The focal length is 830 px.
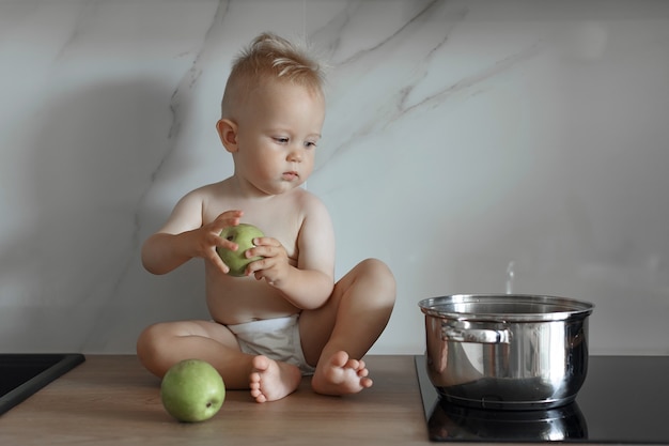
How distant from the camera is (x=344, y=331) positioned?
1259 mm

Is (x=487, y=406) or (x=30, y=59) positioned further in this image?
(x=30, y=59)

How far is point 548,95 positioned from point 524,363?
0.62m

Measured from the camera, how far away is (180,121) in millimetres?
1540

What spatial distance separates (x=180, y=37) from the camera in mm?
1538

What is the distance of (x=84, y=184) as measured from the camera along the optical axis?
61.1 inches

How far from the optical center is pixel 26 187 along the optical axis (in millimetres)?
1559

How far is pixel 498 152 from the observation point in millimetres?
1508

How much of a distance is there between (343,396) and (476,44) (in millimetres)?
698

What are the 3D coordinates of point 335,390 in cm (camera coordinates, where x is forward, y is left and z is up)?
(118, 0, -24)

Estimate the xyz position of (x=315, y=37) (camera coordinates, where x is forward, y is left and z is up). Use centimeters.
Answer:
(152, 3, 34)

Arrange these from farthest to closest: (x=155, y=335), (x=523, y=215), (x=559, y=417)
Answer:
(x=523, y=215), (x=155, y=335), (x=559, y=417)

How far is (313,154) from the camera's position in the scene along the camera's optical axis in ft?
4.53

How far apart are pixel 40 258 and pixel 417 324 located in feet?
2.37

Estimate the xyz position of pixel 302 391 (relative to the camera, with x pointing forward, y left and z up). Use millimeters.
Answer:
(1241, 47, -253)

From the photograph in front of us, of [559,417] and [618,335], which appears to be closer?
[559,417]

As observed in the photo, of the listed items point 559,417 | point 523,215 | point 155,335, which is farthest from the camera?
point 523,215

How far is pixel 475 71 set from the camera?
1.51m

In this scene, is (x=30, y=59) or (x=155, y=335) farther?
(x=30, y=59)

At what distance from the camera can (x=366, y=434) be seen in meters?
1.00

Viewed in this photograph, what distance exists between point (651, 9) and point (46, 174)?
45.2 inches

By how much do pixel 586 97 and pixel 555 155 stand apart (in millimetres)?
117

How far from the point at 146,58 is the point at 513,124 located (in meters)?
0.69
